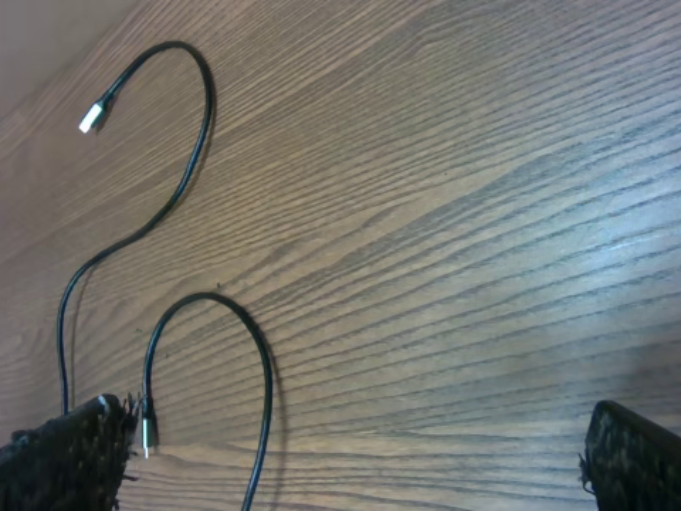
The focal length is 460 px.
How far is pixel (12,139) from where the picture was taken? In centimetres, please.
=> 53.8 cm
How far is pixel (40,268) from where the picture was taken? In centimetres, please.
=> 48.0 cm
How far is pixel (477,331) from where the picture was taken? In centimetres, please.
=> 22.6 cm
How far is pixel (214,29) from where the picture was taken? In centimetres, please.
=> 35.4 cm
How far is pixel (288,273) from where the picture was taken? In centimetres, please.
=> 29.6 cm
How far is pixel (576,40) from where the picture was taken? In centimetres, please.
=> 20.8 cm
